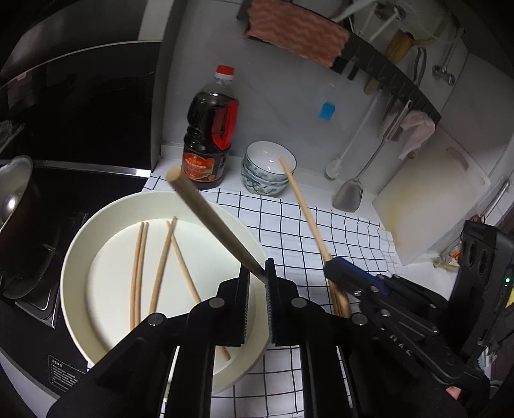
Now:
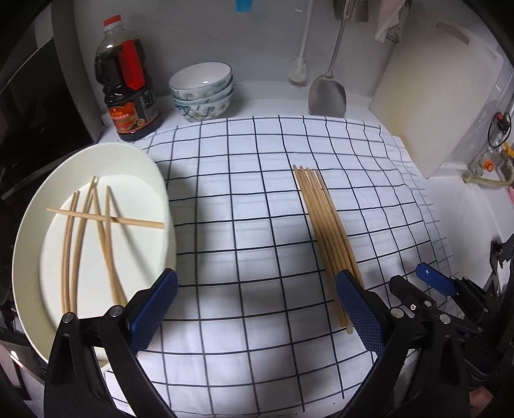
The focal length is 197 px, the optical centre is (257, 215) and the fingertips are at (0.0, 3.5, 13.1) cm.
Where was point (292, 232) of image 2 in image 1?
[319, 297]
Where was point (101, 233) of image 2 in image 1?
[186, 275]
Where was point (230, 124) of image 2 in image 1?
[283, 206]
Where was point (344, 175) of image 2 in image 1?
[351, 261]
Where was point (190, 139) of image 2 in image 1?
[253, 210]
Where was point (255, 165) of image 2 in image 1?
[298, 246]
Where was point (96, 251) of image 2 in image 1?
[181, 289]
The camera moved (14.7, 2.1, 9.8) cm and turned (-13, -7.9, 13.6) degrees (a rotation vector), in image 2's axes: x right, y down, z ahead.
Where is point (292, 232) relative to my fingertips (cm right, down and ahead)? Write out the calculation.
In image 1: (319, 297)
Lens distortion: too large to triangulate
Depth by eye ≈ 24.3 cm
Right of the camera ≈ 4.5 cm
Down from the camera ≈ 2.1 cm
Offset = (right, down, depth) - fingertips = (4.5, 2.1, 24.3) - (0.0, 3.5, 13.1) = (4.5, -1.4, 11.2) cm
Between the fingers? no
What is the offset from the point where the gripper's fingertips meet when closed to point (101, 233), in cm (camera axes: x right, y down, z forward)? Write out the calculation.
In image 1: (186, 275)
Lens distortion: too large to triangulate
Depth by eye ≈ 19.2 cm
Right of the camera ≈ -19.8 cm
Down from the camera ≈ 2.3 cm
Offset = (right, down, depth) - fingertips = (-19.8, 2.3, 19.2) - (0.0, 3.5, 13.1) = (-19.8, -1.2, 6.1) cm
Between the fingers? no
